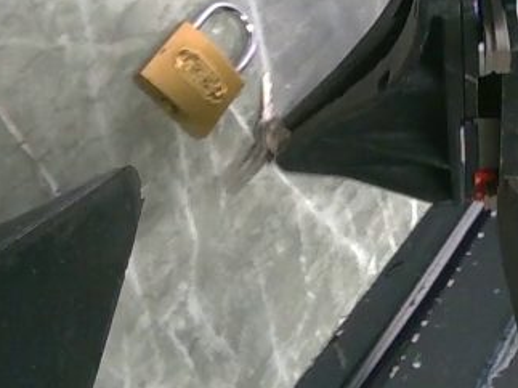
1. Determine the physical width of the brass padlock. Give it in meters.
0.036 metres
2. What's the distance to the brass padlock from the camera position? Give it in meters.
0.245 metres
